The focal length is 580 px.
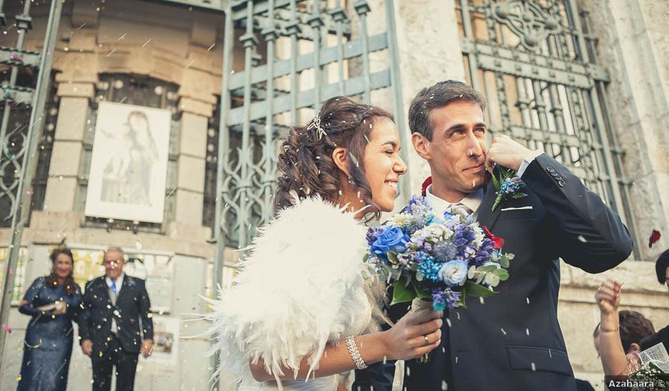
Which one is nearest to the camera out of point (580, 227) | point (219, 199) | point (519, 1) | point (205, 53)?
point (580, 227)

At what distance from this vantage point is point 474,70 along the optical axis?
6.12 m

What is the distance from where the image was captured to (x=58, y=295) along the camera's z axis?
646 cm

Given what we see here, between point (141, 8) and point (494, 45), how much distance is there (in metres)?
6.39

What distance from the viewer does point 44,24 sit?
9.45 m

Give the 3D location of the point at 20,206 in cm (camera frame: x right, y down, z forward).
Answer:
(-274, 10, 504)

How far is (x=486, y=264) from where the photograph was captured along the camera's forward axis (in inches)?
66.1

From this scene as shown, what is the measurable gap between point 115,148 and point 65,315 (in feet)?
11.6

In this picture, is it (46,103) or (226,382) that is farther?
(46,103)

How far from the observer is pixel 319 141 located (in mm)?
2551

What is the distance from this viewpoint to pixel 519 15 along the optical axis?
6.73 meters

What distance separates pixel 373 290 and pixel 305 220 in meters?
0.39

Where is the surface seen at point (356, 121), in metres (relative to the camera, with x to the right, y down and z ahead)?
(0.10, -0.32, 2.53)

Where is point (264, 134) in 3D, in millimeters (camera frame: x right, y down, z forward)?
(-695, -610, 5727)

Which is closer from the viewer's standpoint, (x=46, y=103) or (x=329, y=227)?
(x=329, y=227)

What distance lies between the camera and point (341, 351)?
1891mm

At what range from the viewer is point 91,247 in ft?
28.1

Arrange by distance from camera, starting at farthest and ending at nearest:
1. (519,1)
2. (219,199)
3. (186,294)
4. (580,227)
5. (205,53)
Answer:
1. (205,53)
2. (186,294)
3. (519,1)
4. (219,199)
5. (580,227)

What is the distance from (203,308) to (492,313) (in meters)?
7.40

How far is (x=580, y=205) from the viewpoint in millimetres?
2051

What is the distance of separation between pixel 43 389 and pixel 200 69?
20.1 feet

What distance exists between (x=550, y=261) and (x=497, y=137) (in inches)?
21.8

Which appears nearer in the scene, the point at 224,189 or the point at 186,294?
the point at 224,189
